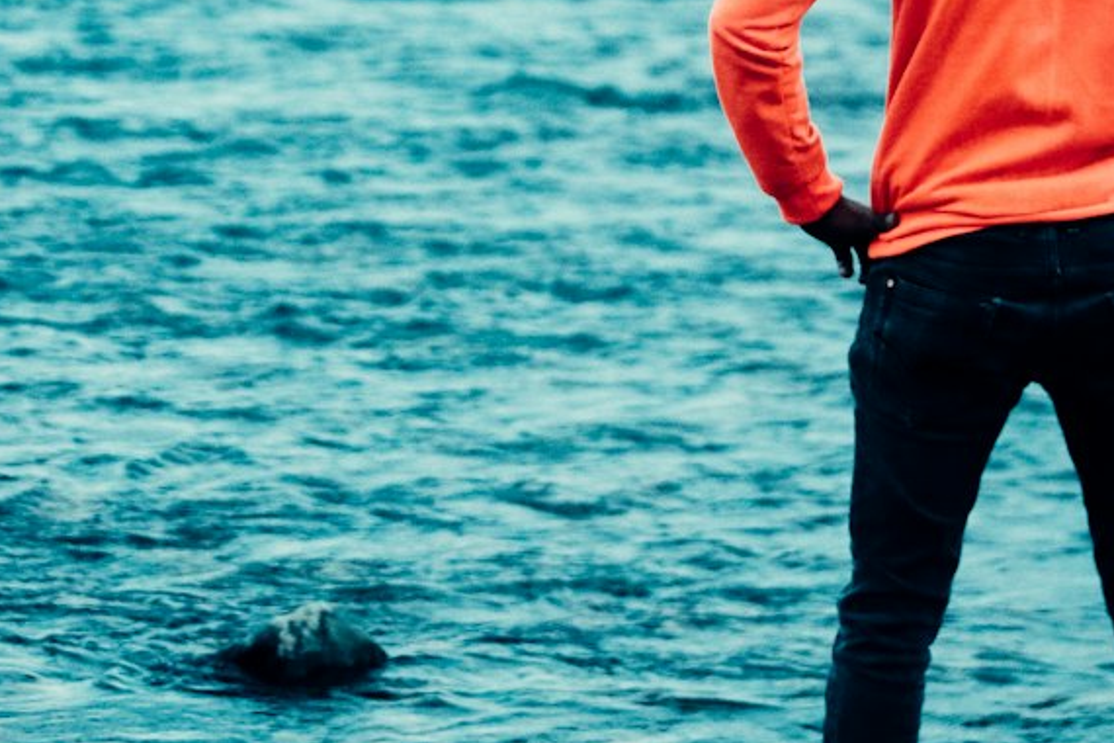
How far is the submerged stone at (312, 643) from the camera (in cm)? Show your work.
Opposite edges: (219, 658), (386, 655)
True span ≈ 33.8 cm
Apparent span = √((386 - 219)² + (658 - 655)²) = 167 px
Focal length ≈ 2980 px
Distance = focal length · true span / apparent span = 2980 · 33.8 / 167 = 603.1 cm
